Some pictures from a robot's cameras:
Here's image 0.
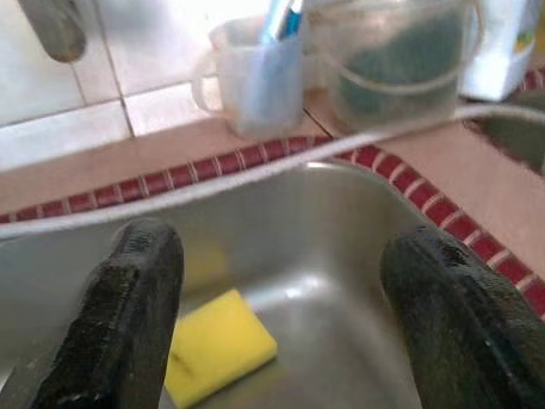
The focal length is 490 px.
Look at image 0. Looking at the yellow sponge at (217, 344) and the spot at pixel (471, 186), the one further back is the yellow sponge at (217, 344).
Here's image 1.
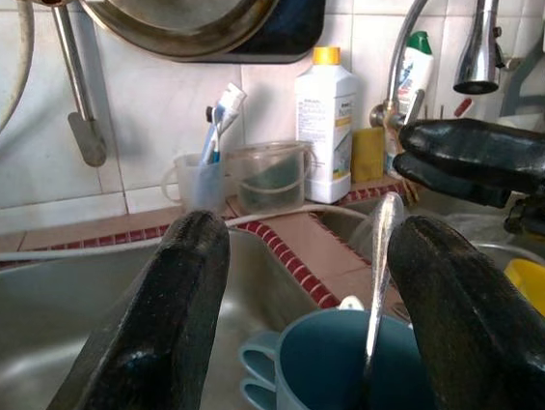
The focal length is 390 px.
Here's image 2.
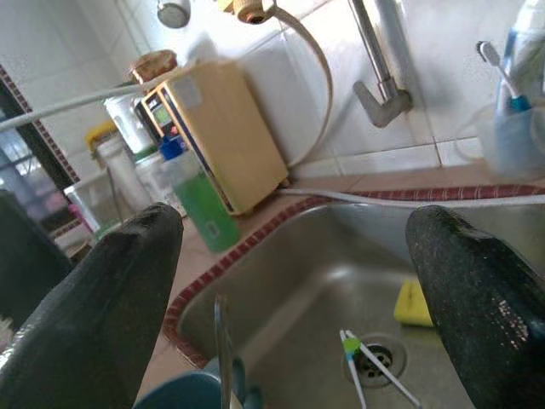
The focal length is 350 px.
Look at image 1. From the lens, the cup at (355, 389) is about 0.228 metres away.
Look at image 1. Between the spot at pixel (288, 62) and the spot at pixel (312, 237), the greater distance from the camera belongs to the spot at pixel (288, 62).
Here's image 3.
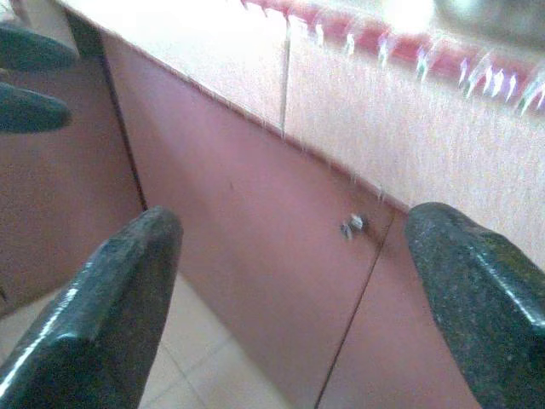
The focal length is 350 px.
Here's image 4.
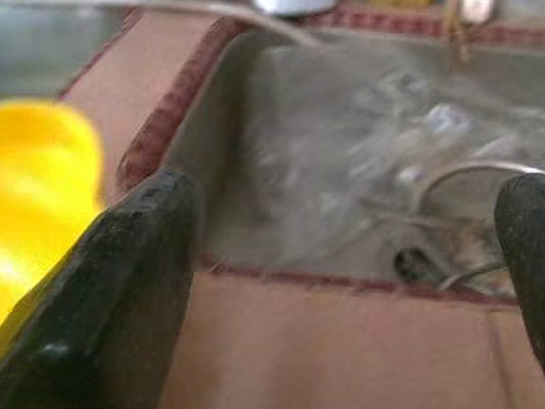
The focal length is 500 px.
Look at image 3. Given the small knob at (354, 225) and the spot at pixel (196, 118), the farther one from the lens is the spot at pixel (196, 118).
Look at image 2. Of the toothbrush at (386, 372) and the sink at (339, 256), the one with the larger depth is the sink.
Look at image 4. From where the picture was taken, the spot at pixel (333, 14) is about 0.472 metres away.
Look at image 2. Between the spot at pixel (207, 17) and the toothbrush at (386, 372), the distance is 0.686 metres.
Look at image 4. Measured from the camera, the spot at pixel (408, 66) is 0.458 metres away.
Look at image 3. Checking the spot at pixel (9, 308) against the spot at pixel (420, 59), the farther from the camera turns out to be the spot at pixel (9, 308).
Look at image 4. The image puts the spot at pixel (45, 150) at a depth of 0.166 metres.
